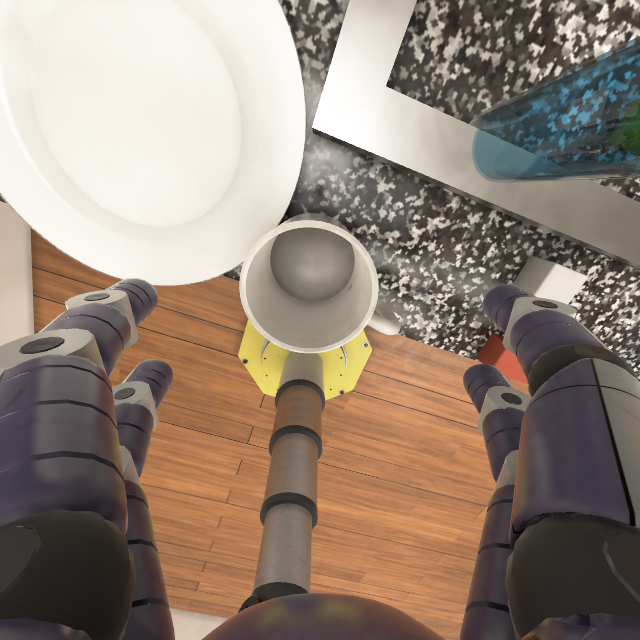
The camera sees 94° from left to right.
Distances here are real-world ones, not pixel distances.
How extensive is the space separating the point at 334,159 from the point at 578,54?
0.19m

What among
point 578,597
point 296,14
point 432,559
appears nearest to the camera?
point 578,597

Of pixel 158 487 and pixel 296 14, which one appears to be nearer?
pixel 296 14

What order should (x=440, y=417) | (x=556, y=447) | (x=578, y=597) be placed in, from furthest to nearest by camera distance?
(x=440, y=417) > (x=556, y=447) > (x=578, y=597)

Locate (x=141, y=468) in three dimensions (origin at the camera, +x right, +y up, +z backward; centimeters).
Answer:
(-8.6, -7.2, -14.3)

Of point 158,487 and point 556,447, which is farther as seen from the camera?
point 158,487

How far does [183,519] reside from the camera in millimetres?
1865

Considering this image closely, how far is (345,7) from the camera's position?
0.21 metres

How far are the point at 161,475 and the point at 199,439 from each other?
38.4cm

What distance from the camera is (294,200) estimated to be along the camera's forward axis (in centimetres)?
25.7

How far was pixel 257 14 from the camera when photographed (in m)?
0.20

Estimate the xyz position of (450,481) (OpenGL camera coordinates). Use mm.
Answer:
(761, -942, -1722)

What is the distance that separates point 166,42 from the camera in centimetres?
21.1

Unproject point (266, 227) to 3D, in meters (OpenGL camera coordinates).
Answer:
(-0.045, 0.078, -0.249)

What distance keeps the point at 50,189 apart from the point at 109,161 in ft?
0.17

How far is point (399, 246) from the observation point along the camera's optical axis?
0.27 m

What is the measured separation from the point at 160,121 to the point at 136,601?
0.937ft

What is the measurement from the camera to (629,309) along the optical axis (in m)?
0.30

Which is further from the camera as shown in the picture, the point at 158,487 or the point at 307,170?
the point at 158,487

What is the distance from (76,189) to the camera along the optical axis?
247 millimetres

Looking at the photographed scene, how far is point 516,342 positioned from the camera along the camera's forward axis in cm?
13.8

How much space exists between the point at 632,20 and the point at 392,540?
242.4cm

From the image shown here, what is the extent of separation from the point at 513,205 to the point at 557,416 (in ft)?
0.71
